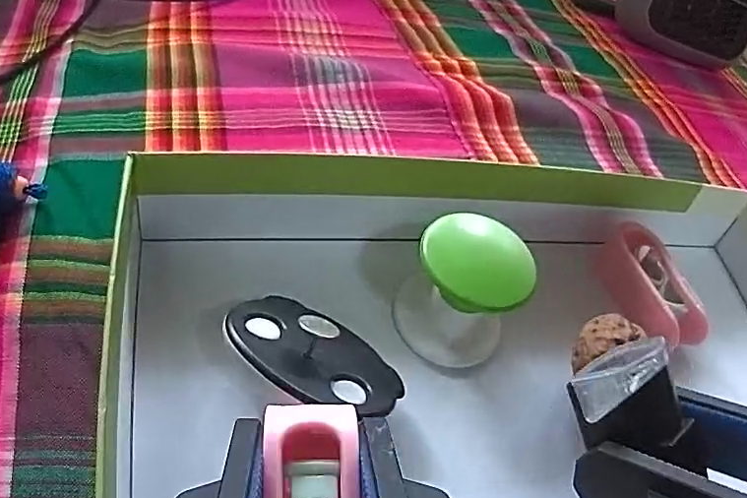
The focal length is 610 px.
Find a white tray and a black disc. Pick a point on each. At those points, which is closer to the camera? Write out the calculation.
White tray: pixel (506, 176), depth ≈ 18.0 cm
Black disc: pixel (314, 348), depth ≈ 14.5 cm
Depths: 14.5 < 18.0
Closer to the camera: black disc
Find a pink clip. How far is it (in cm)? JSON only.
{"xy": [653, 280], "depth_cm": 18.7}
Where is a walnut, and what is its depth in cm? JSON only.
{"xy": [601, 331], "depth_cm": 15.8}
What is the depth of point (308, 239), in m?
0.19
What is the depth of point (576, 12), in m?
0.37
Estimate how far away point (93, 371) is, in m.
0.15
